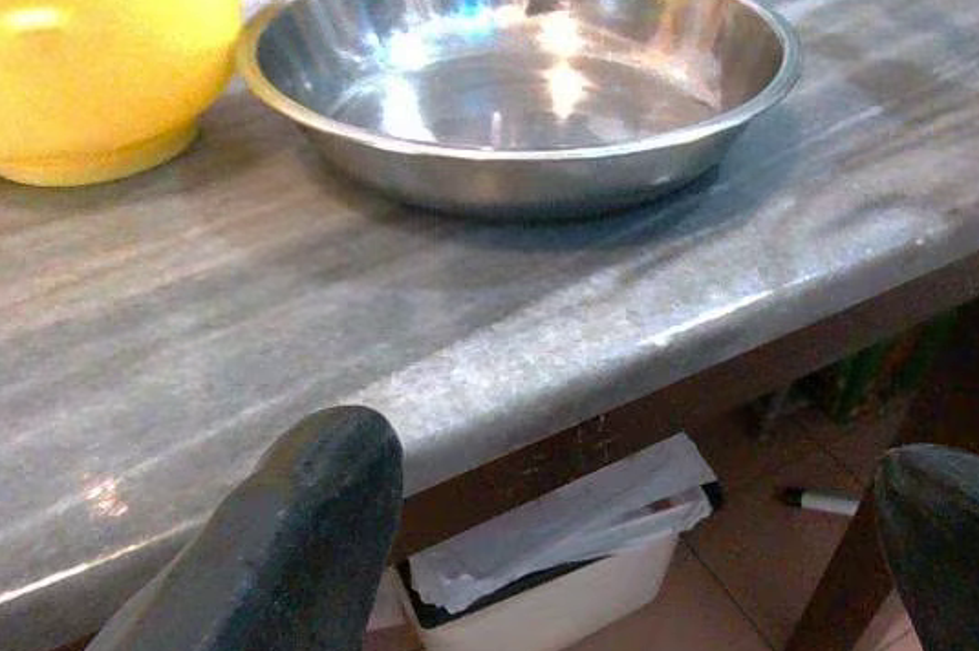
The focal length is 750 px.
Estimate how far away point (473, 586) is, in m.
0.65
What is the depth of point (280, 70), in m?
0.21
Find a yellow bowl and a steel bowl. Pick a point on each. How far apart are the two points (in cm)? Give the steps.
Yellow bowl: at (112, 61), depth: about 18.1 cm
Steel bowl: at (502, 94), depth: about 25.6 cm
Offset in the image plane: about 9.0 cm
Depth offset = 25.6 - 18.1 = 7.5 cm
Distance = sqrt(offset in the image plane^2 + depth offset^2) = sqrt(9.0^2 + 7.5^2) = 11.7 cm
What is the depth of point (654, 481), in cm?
72.7
